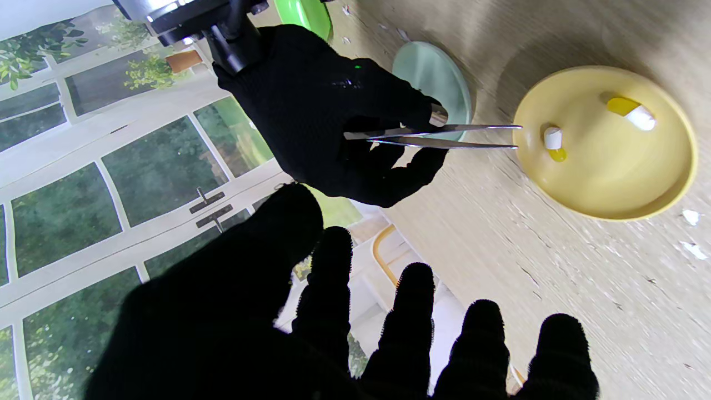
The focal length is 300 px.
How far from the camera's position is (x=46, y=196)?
2.150 ft

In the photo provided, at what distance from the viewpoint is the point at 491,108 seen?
223mm

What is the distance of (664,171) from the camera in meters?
0.156

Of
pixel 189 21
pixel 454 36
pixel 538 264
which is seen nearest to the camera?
pixel 189 21

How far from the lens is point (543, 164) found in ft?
0.676

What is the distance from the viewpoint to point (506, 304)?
340 mm

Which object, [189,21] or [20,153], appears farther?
[20,153]

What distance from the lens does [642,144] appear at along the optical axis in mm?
158

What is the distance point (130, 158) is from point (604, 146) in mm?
867

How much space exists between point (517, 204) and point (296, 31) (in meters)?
0.208

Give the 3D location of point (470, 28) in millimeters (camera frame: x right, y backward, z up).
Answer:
(73, -204, 117)

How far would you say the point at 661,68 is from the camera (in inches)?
5.38

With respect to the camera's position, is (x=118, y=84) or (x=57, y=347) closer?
(x=57, y=347)

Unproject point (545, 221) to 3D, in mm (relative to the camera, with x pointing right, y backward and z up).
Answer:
(143, -237, -16)

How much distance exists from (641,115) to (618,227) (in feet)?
0.256

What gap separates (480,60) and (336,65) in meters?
0.113

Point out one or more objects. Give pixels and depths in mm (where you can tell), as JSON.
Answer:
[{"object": "pale green bowl", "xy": [436, 78], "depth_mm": 248}, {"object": "yellow bowl", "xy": [605, 141], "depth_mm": 173}, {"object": "metal tweezers", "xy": [461, 144]}]

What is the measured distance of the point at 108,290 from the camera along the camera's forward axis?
0.596 meters
